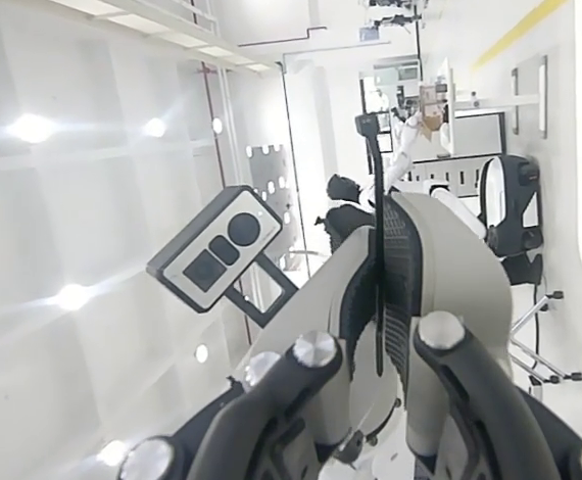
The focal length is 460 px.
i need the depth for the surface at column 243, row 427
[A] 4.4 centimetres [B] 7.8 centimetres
[B] 7.8 centimetres
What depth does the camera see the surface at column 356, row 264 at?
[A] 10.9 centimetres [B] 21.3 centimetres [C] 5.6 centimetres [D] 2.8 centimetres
[A] 10.9 centimetres
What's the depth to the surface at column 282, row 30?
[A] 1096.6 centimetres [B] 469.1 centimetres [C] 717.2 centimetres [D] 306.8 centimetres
[C] 717.2 centimetres
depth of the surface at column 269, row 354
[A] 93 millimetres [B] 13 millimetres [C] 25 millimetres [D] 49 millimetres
[A] 93 millimetres
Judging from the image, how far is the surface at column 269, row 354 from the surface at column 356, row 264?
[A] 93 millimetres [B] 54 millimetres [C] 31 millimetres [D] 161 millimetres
[C] 31 millimetres
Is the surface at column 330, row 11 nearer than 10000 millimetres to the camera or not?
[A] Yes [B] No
[A] Yes
